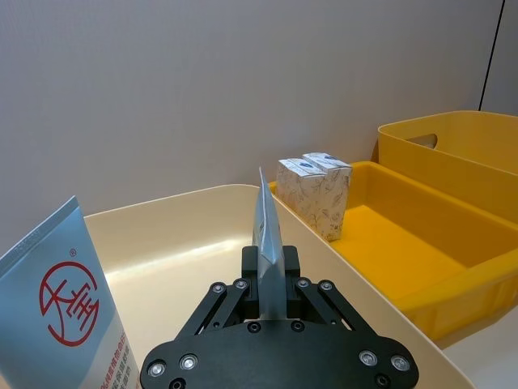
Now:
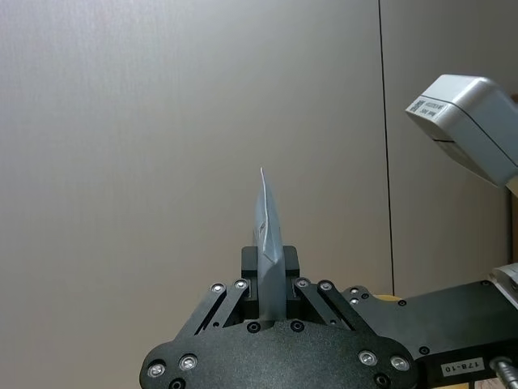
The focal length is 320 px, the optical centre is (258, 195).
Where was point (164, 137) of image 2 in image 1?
out of view
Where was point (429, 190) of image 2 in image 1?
out of view
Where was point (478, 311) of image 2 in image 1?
out of view
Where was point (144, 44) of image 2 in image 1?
out of view
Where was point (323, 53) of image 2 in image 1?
out of view
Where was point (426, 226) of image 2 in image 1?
out of view
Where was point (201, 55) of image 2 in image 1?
out of view
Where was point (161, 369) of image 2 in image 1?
on the gripper
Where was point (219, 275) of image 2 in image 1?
[281, 50]
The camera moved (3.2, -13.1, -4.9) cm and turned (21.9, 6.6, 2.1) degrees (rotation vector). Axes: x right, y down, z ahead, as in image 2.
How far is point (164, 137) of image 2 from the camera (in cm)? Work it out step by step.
Match in image 1: out of view, so can't triangulate
Estimated depth: about 41.4 cm
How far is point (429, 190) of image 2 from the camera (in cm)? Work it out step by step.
Match in image 1: out of view, so can't triangulate
Estimated depth: about 67.3 cm
